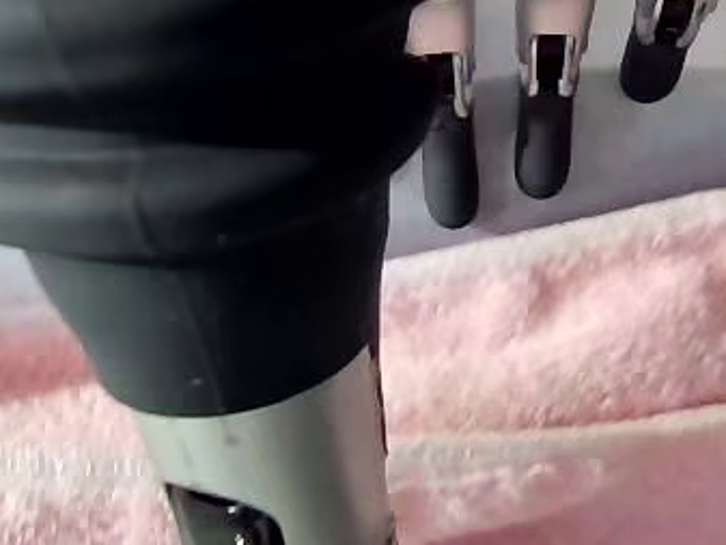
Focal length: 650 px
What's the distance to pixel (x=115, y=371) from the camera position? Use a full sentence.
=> Looking through the camera, pixel (x=115, y=371) is about 6.8 cm away.
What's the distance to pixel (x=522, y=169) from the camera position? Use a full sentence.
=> Looking through the camera, pixel (x=522, y=169) is about 16.1 cm away.
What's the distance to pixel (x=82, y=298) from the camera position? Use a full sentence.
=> Looking through the camera, pixel (x=82, y=298) is about 6.3 cm away.
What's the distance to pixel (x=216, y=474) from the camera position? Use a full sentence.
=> Looking through the camera, pixel (x=216, y=474) is about 7.2 cm away.
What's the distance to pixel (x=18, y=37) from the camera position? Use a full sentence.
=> Looking through the camera, pixel (x=18, y=37) is about 4.8 cm away.
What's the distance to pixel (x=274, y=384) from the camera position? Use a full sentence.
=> Looking through the camera, pixel (x=274, y=384) is about 6.8 cm away.
